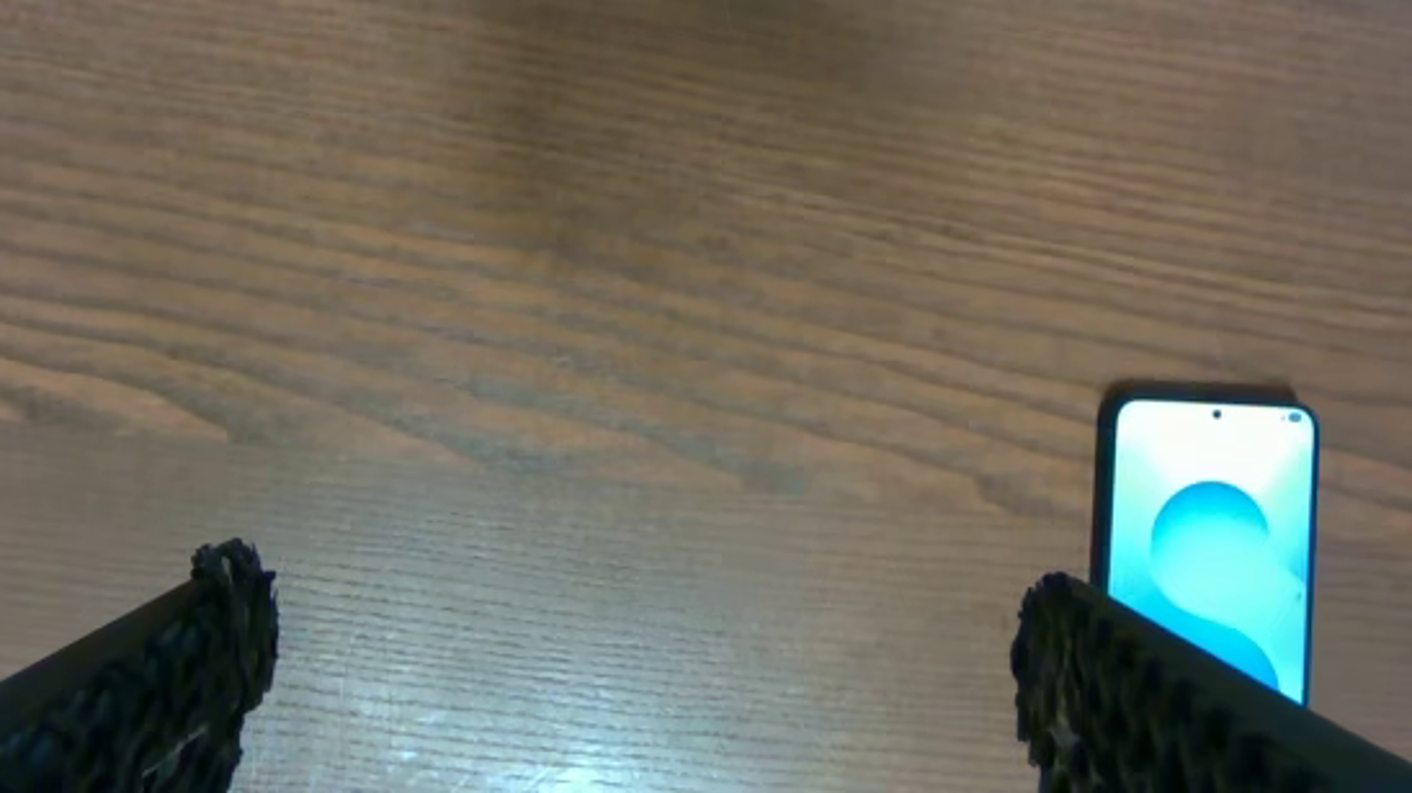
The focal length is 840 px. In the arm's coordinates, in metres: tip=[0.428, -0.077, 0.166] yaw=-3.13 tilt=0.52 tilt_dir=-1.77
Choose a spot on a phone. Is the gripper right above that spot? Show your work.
Phone: pixel (1209, 446)
Spot straight below the gripper: (575, 463)
Error right in the image ≈ 0.211 m
Error up in the image ≈ 0.007 m
Image right, in the arm's axes = (cos(yaw), sin(yaw)) = (cos(-3.13), sin(-3.13)) = (-1.000, -0.012)
Image up, in the arm's axes = (-sin(yaw), cos(yaw)) = (0.012, -1.000)
Move = error right × image right + error up × image up = 0.211 × (-1.000, -0.012) + 0.007 × (0.012, -1.000) = (-0.211, -0.010) m
New position = tip + move = (0.428, -0.077) + (-0.211, -0.010) = (0.217, -0.087) m
Length of the move = √((-0.211)² + (-0.010)²) = 0.211 m
Lined up (within 0.02 m)? 0.211 ≥ 0.02, so no
